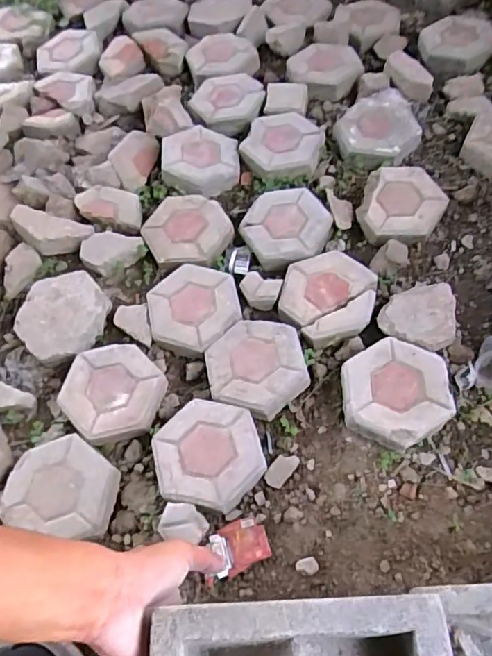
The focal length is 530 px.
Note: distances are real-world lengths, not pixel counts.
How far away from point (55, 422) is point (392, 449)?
680mm

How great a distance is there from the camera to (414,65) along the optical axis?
5.214ft

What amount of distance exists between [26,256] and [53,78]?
68.1 centimetres

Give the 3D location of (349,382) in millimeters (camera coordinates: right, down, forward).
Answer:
(202, 107, 1036)

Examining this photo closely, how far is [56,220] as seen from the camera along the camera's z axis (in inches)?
51.91

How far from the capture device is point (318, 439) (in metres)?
1.05

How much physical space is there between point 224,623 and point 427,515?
68.1 cm

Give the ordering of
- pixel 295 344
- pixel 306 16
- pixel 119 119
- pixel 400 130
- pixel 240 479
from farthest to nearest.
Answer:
pixel 306 16
pixel 119 119
pixel 400 130
pixel 295 344
pixel 240 479

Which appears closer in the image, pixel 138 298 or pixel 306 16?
pixel 138 298

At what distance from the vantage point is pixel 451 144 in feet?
4.61

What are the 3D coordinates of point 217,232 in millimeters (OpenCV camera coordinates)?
(-67, -227, 1270)

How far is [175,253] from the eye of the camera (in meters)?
1.26

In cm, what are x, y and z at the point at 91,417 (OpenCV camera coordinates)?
(-30.9, 17.9, 106.9)

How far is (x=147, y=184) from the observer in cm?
139.4

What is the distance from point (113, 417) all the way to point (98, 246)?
426 millimetres

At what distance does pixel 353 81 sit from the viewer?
1.57 m

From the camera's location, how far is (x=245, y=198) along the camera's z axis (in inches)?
54.90

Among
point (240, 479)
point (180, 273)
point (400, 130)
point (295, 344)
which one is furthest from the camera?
point (400, 130)

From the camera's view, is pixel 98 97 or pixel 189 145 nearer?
pixel 189 145

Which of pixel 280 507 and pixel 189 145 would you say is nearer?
pixel 280 507

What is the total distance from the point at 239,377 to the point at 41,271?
56.8cm

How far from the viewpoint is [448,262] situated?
121.6 centimetres

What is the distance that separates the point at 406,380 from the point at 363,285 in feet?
0.78
